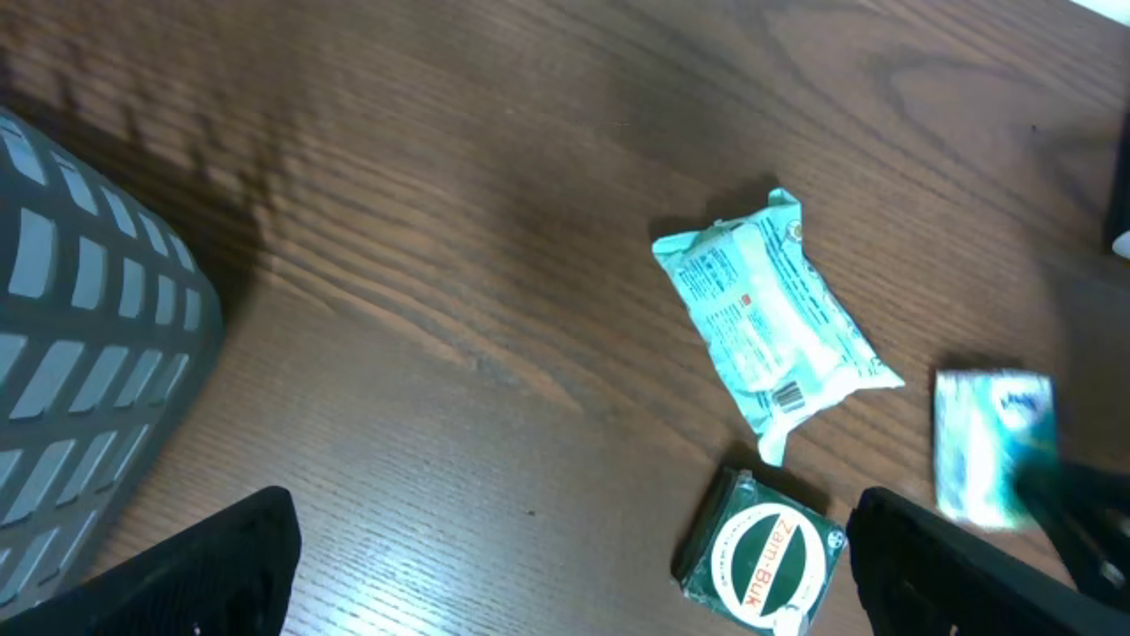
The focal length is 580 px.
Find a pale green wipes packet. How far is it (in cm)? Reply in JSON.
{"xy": [763, 322], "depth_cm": 27.8}
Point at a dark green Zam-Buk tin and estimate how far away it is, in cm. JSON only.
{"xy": [763, 566], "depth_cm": 26.7}
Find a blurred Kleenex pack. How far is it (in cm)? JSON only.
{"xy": [989, 444], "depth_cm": 28.5}
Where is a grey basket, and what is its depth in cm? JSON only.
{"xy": [89, 301], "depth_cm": 16.6}
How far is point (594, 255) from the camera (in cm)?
30.6
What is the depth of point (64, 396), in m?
0.169
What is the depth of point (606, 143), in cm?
31.6
